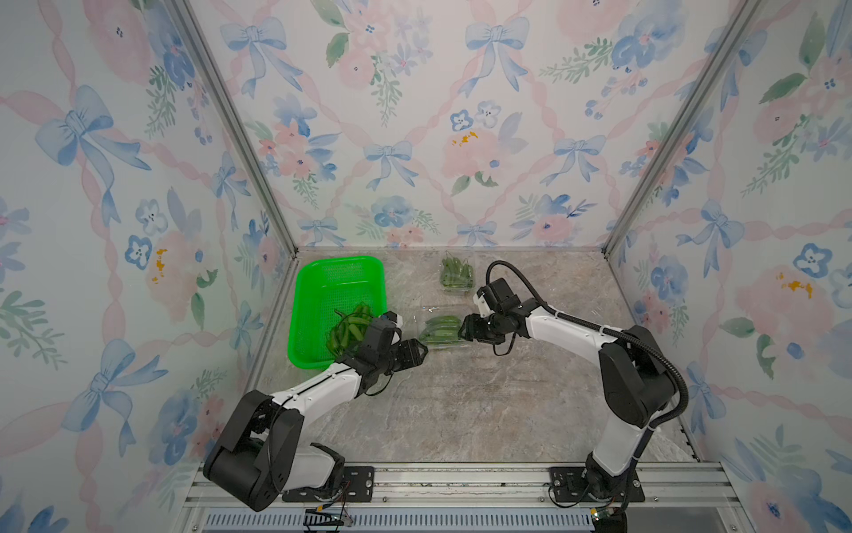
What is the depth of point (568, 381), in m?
0.919
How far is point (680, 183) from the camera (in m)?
0.921
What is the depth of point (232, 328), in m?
0.914
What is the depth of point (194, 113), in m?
0.764
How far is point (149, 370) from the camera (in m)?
0.630
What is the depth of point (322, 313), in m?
1.050
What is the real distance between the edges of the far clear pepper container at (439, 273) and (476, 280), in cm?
12.8
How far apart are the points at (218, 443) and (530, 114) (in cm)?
98.0
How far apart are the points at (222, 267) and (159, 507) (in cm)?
53.0
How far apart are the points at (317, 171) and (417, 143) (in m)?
0.324
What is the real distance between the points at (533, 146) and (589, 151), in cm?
16.6
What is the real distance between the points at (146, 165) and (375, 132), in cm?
53.3
